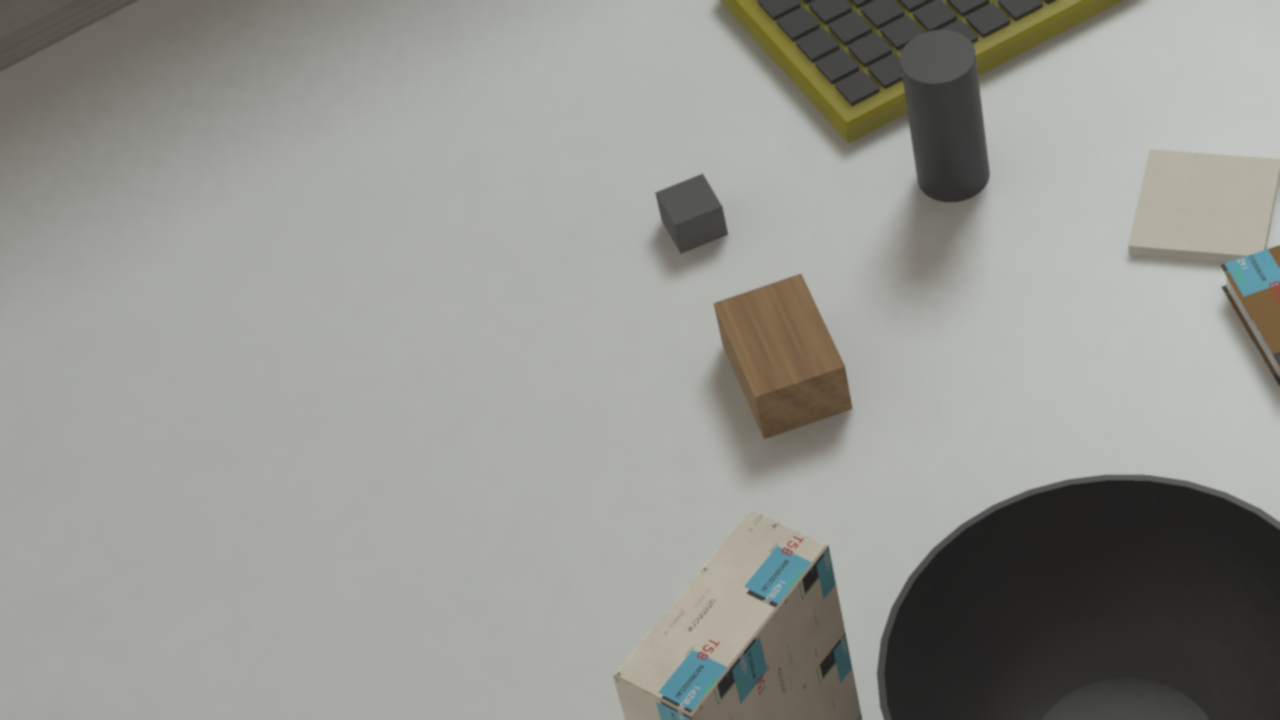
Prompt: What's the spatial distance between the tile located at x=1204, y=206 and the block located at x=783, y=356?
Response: roughly 0.7ft

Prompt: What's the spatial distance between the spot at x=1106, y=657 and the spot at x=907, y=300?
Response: roughly 0.8ft

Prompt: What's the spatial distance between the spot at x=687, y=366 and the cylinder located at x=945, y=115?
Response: roughly 0.5ft

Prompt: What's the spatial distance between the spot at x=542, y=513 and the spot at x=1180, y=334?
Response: roughly 1.0ft

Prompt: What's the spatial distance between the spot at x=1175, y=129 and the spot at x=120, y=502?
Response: roughly 1.7ft

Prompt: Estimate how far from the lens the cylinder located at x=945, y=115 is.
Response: roughly 5.3ft

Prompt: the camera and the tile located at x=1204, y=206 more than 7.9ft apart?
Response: no

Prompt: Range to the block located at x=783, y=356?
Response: roughly 5.1ft

